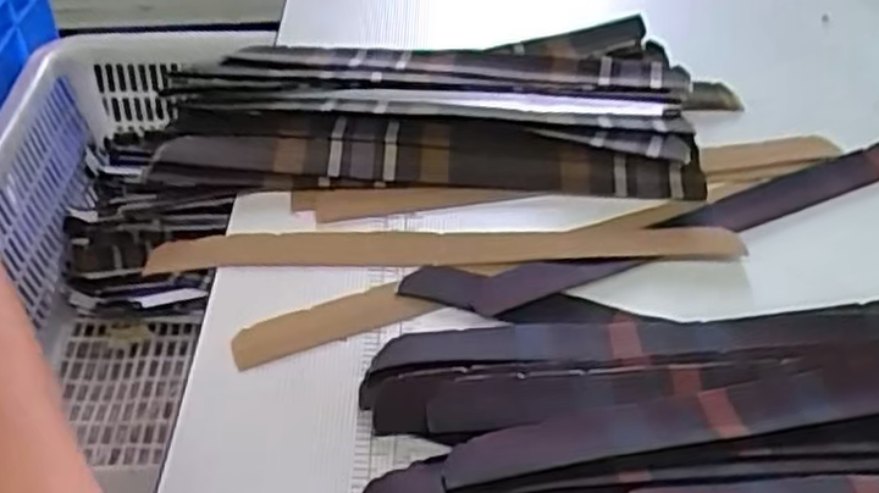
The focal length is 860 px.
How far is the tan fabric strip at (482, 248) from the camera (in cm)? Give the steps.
Endpoints: (148, 256), (742, 240)
Actual span: about 26.1 cm
Span in the image = sqrt((742 - 148)^2 + (256 - 240)^2) = 594 px
Distance from the camera = focal length * actual span / span in the image = 860 * 26.1 / 594 = 37.8 cm
